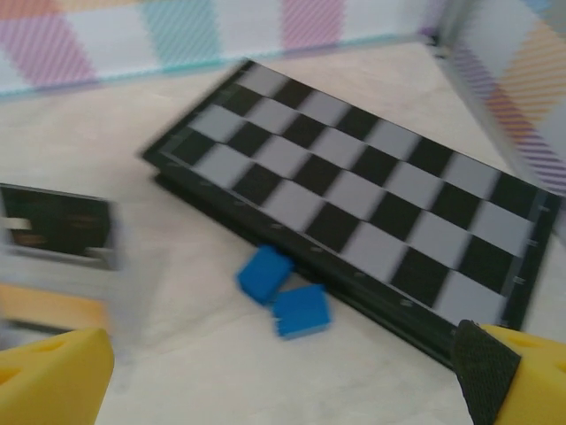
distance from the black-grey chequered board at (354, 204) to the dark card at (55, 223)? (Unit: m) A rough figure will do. Around 0.23 metres
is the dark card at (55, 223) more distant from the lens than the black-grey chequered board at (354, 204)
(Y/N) N
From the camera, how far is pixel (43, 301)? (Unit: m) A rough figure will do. Around 0.24 metres
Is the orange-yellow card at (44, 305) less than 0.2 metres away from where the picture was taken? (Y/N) N
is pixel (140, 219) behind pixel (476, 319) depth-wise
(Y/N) Y
